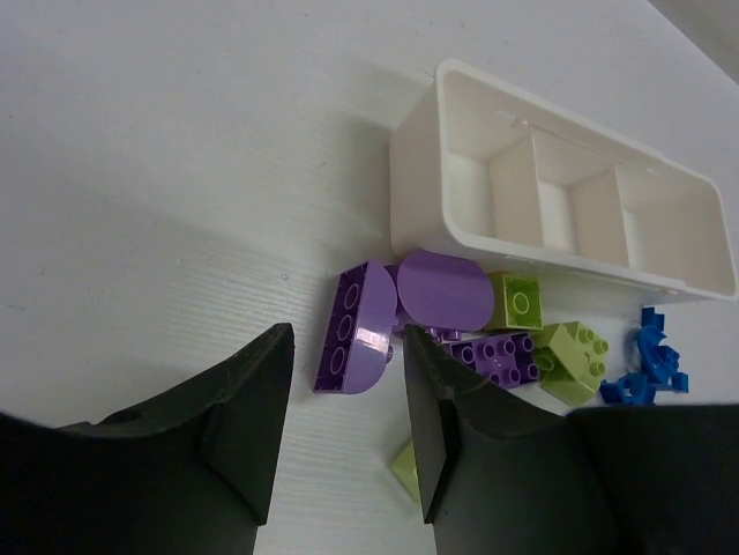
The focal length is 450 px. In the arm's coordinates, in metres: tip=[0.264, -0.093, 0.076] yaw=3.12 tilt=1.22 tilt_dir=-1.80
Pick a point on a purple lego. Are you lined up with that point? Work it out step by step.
Purple lego: at (358, 352)
Spot straight below the gripper: (281, 358)
Error right in the image ≈ 0.025 m
Error up in the image ≈ 0.001 m
Image right, in the arm's axes = (cos(yaw), sin(yaw)) = (cos(3.12), sin(3.12)) = (-1.000, 0.022)
Image up, in the arm's axes = (-sin(yaw), cos(yaw)) = (-0.022, -1.000)
Move = error right · image right + error up · image up = 0.025 · (-1.000, 0.022) + 0.001 · (-0.022, -1.000) = (-0.025, 0.000) m
Goal = tip + move = (0.264, -0.093) + (-0.025, 0.000) = (0.239, -0.093) m
Length of the move = √((-0.025)² + 0.000²) = 0.025 m
Lined up (within 0.02 m)? 0.025 ≥ 0.02, so no
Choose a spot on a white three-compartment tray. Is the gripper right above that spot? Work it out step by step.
White three-compartment tray: at (506, 182)
Spot straight below the gripper: (281, 358)
Error right in the image ≈ 0.137 m
Error up in the image ≈ 0.118 m
Image right, in the arm's axes = (cos(yaw), sin(yaw)) = (cos(3.12), sin(3.12)) = (-1.000, 0.022)
Image up, in the arm's axes = (-sin(yaw), cos(yaw)) = (-0.022, -1.000)
Move = error right · image right + error up · image up = 0.137 · (-1.000, 0.022) + 0.118 · (-0.022, -1.000) = (-0.140, -0.115) m
Goal = tip + move = (0.264, -0.093) + (-0.140, -0.115) = (0.124, -0.208) m
Length of the move = √((-0.140)² + (-0.115)²) = 0.181 m
Lined up (within 0.02 m)? 0.181 ≥ 0.02, so no
